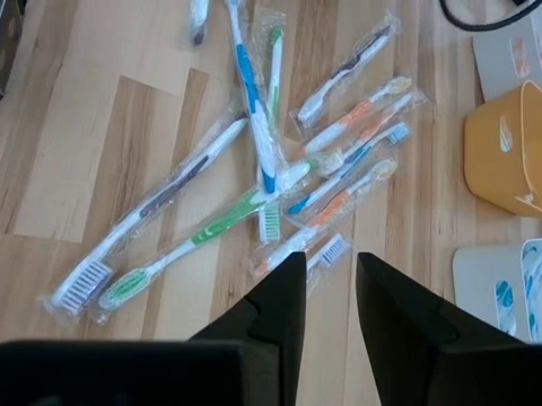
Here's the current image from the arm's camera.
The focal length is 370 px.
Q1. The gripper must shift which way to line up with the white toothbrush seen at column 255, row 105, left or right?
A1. Left

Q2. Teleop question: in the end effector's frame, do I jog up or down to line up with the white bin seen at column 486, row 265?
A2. Down

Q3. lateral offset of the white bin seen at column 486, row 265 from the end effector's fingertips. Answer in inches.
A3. Right 7.7 inches

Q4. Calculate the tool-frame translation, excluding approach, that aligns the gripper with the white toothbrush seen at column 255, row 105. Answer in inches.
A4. Left 1.6 inches; up 1.1 inches

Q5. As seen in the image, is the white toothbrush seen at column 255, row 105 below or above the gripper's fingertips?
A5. Above

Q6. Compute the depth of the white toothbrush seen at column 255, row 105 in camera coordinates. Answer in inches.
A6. Around 10.8 inches

